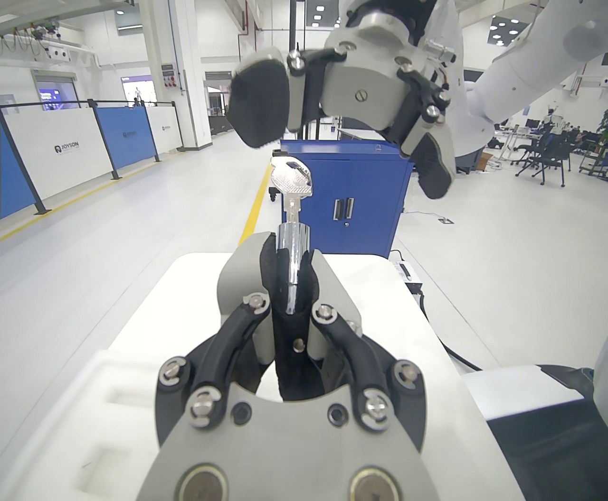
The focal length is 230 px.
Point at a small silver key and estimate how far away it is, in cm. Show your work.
Location: (292, 178)
Endpoints: (280, 191), (311, 179)
Size in the image = sqrt((311 - 280)**2 + (191 - 179)**2) = 33 px
Real size ~ 2.1 cm
Distance from the camera = focal length * real size / size in the image = 230 * 2.1 / 33 = 14.6 cm
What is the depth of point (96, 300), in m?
1.315
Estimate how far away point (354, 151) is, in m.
1.045
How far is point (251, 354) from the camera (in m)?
0.088
